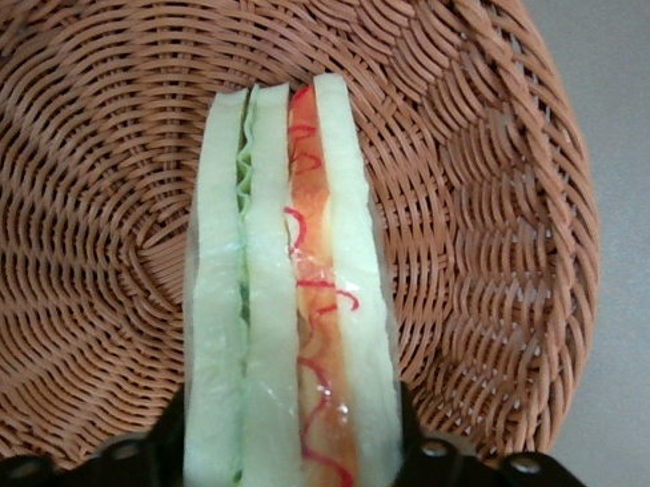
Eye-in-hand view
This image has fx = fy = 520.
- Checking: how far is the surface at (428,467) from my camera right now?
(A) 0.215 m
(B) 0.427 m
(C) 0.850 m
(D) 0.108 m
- D
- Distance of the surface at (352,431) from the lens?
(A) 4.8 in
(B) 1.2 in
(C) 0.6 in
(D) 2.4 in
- A
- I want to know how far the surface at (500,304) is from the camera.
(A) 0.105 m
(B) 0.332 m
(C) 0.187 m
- C
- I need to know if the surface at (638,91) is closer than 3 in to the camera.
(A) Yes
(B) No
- B
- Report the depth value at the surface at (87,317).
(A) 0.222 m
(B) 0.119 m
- A
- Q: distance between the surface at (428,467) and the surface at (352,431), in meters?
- 0.021 m
